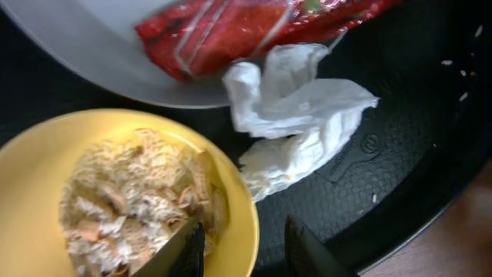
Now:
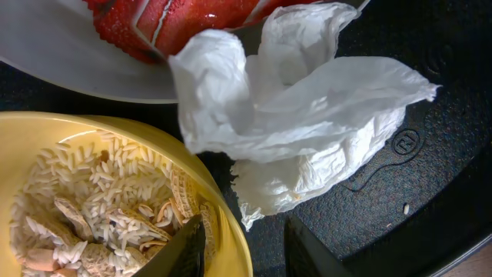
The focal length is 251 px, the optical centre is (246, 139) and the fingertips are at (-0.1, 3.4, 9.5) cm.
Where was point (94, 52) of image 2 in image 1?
[141, 71]
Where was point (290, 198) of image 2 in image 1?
[284, 180]
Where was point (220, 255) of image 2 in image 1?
[229, 230]
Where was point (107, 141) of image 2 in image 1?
[142, 138]
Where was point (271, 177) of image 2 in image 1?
[271, 163]
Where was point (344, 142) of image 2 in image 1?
[322, 136]
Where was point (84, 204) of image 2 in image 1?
[122, 187]
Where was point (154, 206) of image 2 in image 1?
[177, 191]
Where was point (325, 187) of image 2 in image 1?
[309, 170]
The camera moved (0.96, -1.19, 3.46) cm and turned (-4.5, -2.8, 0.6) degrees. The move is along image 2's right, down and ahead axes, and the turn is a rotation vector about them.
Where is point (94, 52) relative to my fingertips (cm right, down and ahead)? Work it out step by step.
In image 1: (141, 71)
Lens distortion: small
With the camera's turn undone = (141, 71) rotated by (4.5, 2.8, -0.6) degrees = (152, 52)
Parallax in x = 152 - 94 = 58 px
Pixels from centre = 152 - 246 = -94 px
Depth = (focal length * move right - pixels from centre * move ahead) / parallax = (251 * 0.96 - (-94) * 3.46) / 58 = (240.96 - (-325.24)) / 58 = 566.2 / 58 = 9.8 cm
Right of the camera = (x - centre x) * depth / focal length = (94 - 246) * 9.8 / 251 = -5.9 cm
Down from the camera = (y - centre y) * depth / focal length = (52 - 139) * 9.8 / 251 = -3.4 cm
Offset = (right, down, depth) - fingertips = (-5.9, -3.4, 9.8) - (-0.1, 3.4, 9.5) = (-5.8, -6.8, 0.3) cm
Between the fingers? no
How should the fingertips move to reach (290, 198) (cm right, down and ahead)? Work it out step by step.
In image 1: (284, 180)
Lens distortion: small
With the camera's turn undone = (284, 180) rotated by (4.5, 2.8, -0.6) degrees = (297, 160)
Parallax in y = 160 - 198 = -38 px
Pixels from centre = 160 - 139 = 21 px
Depth = (focal length * move down - pixels from centre * move ahead) / parallax = (251 * (-1.19) - 21 * 3.46) / (-38) = (-298.69 - 72.66) / (-38) = -371.35 / (-38) = 9.8 cm
Right of the camera = (x - centre x) * depth / focal length = (290 - 246) * 9.8 / 251 = 1.7 cm
Down from the camera = (y - centre y) * depth / focal length = (198 - 139) * 9.8 / 251 = 2.3 cm
Offset = (right, down, depth) - fingertips = (1.7, 2.3, 9.8) - (-0.1, 3.4, 9.5) = (1.8, -1.1, 0.3) cm
Between the fingers? maybe
